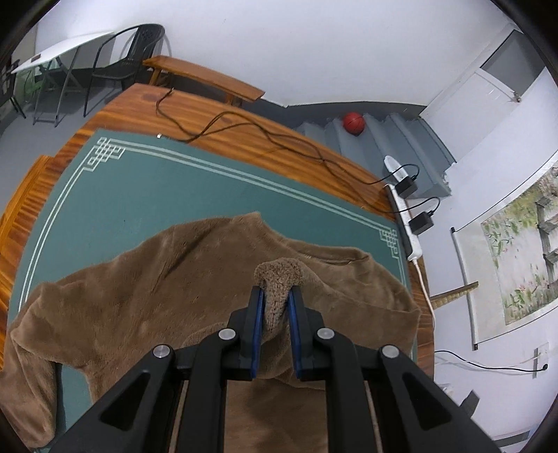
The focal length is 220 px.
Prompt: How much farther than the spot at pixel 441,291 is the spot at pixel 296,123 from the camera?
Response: ~77.7 centimetres

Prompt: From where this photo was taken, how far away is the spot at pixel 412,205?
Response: ~137.0 centimetres

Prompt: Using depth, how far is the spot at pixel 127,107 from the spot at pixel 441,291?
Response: ~174.2 centimetres

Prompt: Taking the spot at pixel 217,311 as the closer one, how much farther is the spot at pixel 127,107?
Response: ~11.9 centimetres

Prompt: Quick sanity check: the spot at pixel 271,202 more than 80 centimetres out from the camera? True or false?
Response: false

